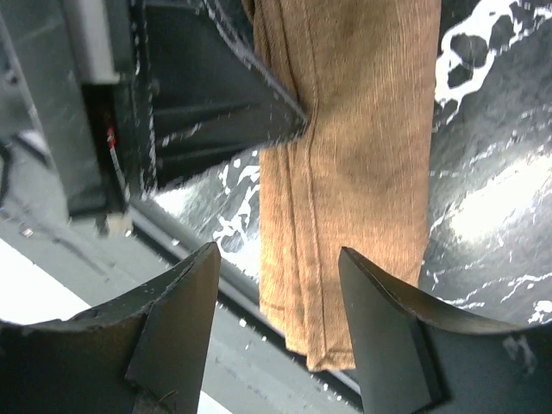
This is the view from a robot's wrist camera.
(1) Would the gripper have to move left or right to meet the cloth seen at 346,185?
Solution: Right.
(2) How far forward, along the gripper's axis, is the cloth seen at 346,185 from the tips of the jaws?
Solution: 1.3 inches.
